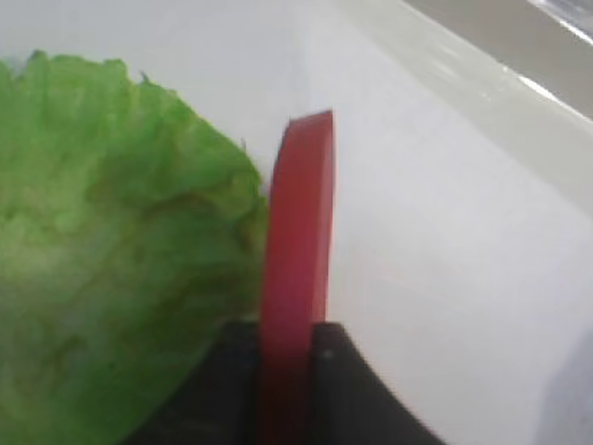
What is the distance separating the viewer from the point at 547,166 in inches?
8.38

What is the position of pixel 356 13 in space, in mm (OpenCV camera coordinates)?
(17, -58, 199)

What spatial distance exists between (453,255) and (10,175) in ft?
0.403

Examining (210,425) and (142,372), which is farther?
(142,372)

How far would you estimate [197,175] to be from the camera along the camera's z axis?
0.553 feet

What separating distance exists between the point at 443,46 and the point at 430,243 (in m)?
0.057

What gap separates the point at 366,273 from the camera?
20.4 centimetres

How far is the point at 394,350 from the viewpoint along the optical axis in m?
0.207

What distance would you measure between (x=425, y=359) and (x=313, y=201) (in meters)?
0.115

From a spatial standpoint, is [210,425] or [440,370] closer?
[210,425]

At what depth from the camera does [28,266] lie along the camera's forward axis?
164 mm

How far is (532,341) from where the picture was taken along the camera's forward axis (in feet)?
0.706

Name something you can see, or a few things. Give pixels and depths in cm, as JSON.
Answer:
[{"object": "red tomato slice", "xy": [298, 237], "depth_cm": 10.7}, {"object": "ruffled green lettuce leaf", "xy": [9, 296], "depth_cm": 16.4}]

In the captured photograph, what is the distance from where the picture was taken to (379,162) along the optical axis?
20.3cm

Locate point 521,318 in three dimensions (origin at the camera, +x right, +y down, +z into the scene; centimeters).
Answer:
(6.8, 2.9, 21.4)

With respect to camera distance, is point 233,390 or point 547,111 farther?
point 547,111

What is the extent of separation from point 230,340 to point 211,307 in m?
0.064

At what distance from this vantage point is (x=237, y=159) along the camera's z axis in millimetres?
171
